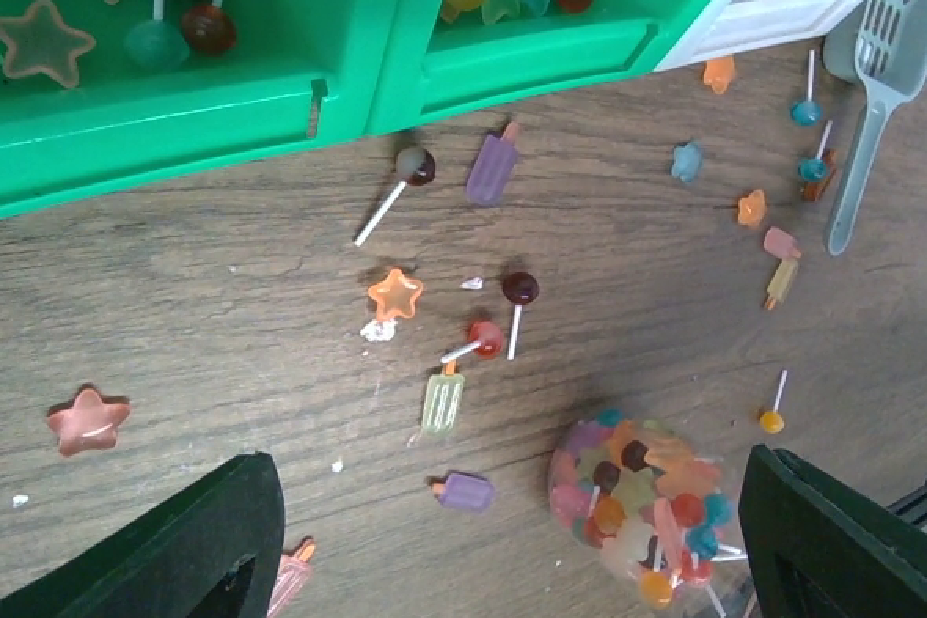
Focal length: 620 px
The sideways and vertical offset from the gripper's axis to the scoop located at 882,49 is 24 centimetres right and 3 centimetres up.
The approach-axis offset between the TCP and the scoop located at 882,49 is 34 centimetres.
